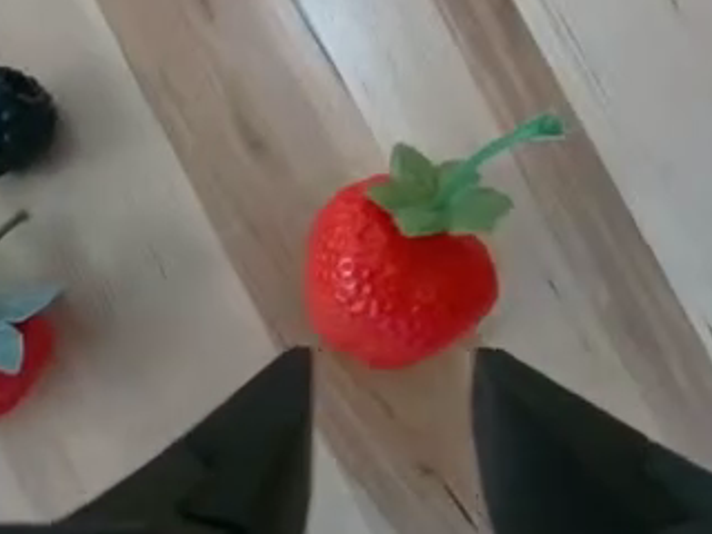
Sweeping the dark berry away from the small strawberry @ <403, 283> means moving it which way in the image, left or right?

left

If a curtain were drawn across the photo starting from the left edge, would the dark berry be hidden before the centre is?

yes

